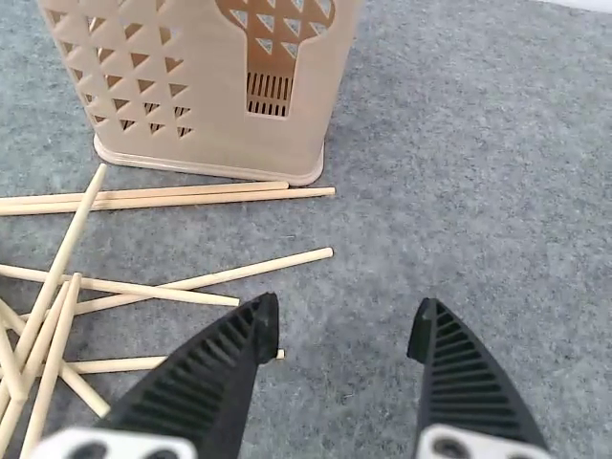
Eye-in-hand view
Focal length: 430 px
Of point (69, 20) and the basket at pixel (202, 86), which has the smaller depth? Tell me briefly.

Closer: point (69, 20)

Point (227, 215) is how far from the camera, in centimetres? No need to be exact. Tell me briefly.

26 cm or so.

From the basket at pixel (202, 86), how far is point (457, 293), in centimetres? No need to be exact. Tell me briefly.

approx 18 cm

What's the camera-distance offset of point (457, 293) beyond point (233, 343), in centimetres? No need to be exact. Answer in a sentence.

It's 15 cm deeper.

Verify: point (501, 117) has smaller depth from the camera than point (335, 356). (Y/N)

N

